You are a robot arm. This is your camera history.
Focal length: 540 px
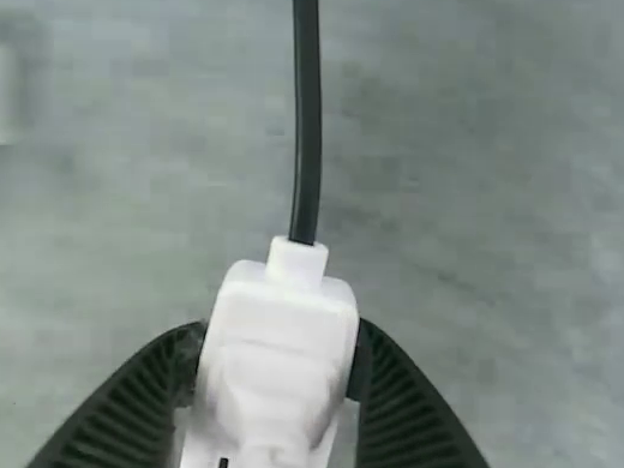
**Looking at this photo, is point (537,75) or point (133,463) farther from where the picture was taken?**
point (537,75)

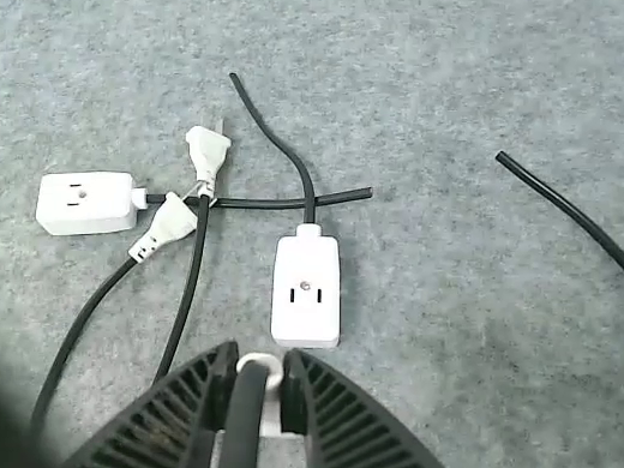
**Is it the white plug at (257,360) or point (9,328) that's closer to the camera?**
the white plug at (257,360)

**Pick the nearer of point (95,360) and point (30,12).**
point (95,360)

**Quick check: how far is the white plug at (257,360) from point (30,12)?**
39.3 cm

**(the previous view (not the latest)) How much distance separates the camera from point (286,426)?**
10.4 cm

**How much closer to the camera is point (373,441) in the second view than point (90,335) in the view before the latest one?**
9.9 cm

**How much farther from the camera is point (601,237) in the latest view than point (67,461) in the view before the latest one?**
16.5 cm

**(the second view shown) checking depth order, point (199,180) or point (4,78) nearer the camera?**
point (199,180)

